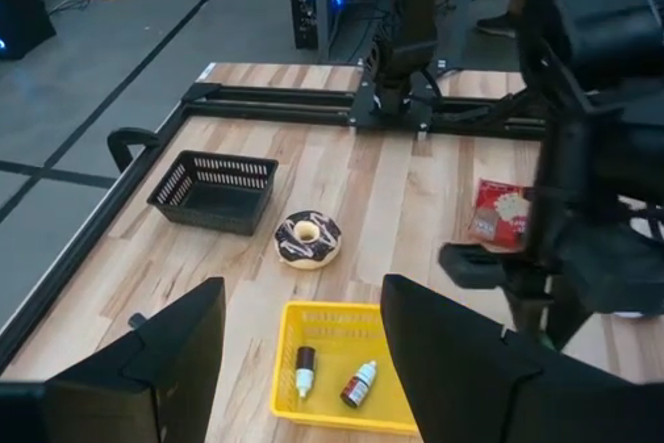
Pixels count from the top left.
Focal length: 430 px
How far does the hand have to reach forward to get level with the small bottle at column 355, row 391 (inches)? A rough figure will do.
~9 in.
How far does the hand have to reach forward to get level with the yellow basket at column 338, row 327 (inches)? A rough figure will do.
~11 in.
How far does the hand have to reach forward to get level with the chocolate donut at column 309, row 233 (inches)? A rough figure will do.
~16 in.
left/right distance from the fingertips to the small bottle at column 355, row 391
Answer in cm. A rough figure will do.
7 cm right.
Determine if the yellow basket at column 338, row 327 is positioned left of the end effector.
No.
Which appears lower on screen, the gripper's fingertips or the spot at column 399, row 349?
The spot at column 399, row 349.
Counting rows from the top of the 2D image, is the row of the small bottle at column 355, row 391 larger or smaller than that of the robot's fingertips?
Larger.
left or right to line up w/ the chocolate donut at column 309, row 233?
Right.
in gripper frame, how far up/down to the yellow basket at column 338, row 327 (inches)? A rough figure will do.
8 in down.
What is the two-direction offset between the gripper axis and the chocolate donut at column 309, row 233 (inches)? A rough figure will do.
2 in right; 6 in down.
